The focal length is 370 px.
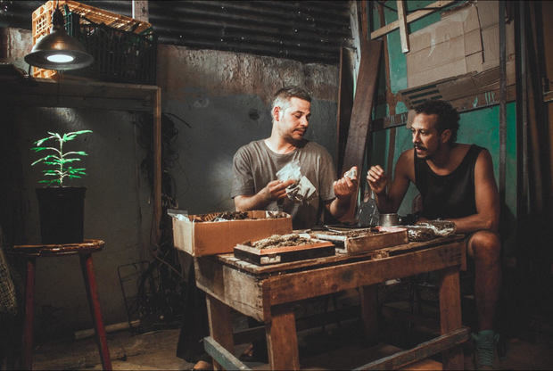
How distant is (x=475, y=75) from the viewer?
3434mm

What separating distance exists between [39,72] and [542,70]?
4186mm

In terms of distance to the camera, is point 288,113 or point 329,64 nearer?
point 288,113

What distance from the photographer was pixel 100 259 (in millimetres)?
3400

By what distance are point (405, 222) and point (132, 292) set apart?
2.58 meters

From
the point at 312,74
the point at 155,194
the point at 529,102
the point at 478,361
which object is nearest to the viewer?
the point at 478,361

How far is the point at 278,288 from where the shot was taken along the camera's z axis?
1464mm

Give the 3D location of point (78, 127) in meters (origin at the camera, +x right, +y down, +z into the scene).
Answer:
(-1.79, -0.53, 3.34)

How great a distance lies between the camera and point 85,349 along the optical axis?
118 inches

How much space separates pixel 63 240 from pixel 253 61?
2867 millimetres

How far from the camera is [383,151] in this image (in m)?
4.40

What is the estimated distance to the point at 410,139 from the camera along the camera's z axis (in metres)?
4.07

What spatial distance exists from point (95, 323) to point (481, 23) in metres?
3.91

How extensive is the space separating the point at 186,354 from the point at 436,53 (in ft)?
11.8

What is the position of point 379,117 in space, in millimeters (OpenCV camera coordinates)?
(1253, -830, 4484)

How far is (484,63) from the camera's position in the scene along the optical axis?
133 inches

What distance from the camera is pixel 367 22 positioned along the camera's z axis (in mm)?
4543

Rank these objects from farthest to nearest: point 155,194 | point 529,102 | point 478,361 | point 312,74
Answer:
point 312,74
point 155,194
point 529,102
point 478,361

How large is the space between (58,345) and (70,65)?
2.27 metres

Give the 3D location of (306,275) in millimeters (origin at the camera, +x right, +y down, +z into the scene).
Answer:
(124, 373, 1533)

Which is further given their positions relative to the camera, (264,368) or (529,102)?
(529,102)

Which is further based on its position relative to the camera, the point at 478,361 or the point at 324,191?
the point at 324,191

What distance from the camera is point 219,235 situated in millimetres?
1716
